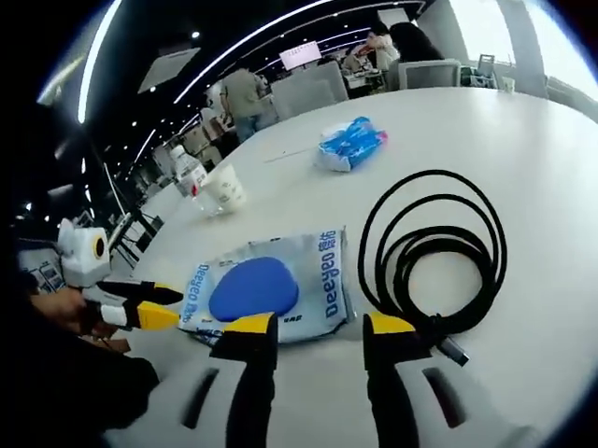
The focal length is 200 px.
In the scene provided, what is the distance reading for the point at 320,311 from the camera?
154 mm

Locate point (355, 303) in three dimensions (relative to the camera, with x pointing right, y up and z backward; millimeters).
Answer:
(33, -65, -158)

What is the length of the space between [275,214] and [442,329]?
27.1cm

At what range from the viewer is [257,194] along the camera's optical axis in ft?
1.28

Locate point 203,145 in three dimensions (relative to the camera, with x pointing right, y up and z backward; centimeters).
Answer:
(-287.0, 210.1, -410.6)

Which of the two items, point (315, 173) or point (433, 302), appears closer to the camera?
point (433, 302)

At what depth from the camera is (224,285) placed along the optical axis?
0.21m

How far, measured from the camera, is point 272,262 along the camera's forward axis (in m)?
0.21

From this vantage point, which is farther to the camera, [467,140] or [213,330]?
[467,140]

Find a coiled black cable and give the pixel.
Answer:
[434,247]

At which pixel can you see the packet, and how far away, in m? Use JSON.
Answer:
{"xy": [266, 289], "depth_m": 0.189}

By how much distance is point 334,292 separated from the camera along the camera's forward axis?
0.15 metres

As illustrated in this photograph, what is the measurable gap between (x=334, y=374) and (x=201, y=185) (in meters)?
0.38

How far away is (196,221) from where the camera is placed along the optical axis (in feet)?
1.45

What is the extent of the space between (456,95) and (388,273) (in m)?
0.81

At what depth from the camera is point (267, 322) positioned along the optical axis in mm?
94

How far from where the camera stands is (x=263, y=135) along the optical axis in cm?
92.2

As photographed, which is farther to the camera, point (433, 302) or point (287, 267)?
point (287, 267)

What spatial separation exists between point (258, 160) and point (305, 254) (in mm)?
489
